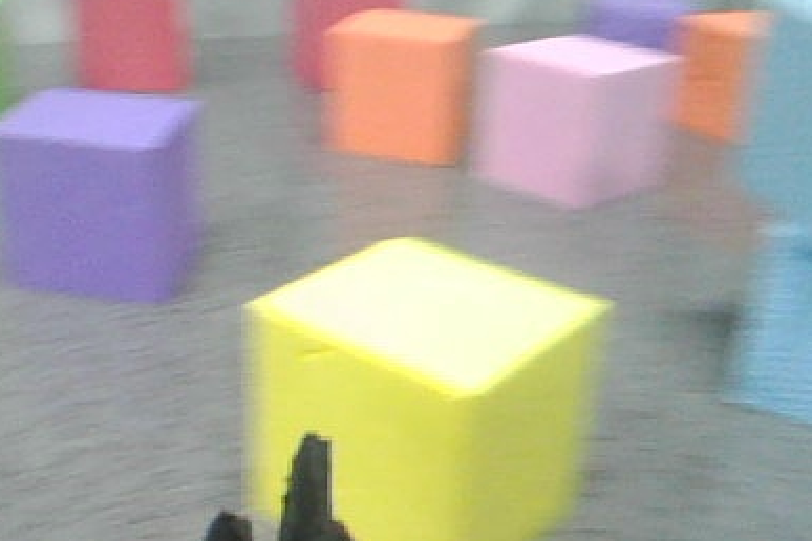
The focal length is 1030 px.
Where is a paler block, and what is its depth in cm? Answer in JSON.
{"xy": [443, 368], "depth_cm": 21.6}
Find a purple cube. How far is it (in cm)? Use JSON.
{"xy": [93, 168], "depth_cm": 34.8}
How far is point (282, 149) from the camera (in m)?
0.535
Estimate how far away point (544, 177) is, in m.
0.480
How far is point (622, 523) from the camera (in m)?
0.271
